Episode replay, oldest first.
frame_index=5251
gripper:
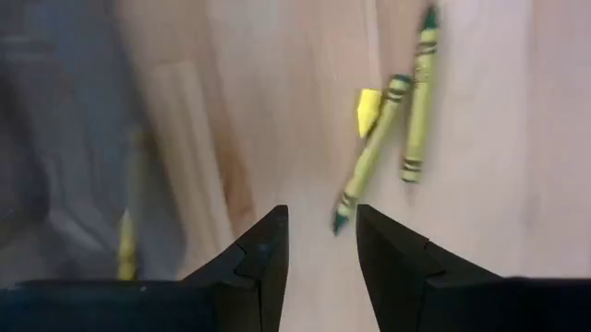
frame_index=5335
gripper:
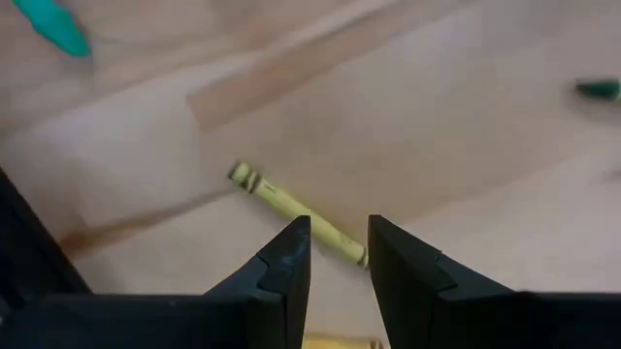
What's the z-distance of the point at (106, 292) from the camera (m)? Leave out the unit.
0.143

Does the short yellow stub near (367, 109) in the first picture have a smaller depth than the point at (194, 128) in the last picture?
No

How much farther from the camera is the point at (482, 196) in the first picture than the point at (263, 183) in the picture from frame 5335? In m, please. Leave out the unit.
0.044

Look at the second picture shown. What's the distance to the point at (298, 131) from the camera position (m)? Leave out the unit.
0.127

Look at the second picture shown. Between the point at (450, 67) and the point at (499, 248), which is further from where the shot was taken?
point at (499, 248)

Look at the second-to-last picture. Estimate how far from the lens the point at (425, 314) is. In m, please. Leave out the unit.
0.060

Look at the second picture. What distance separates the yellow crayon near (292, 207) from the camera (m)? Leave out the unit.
0.133

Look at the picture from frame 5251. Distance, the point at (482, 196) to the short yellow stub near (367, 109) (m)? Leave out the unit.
0.089

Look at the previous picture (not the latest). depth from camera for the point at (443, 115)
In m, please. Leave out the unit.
0.162

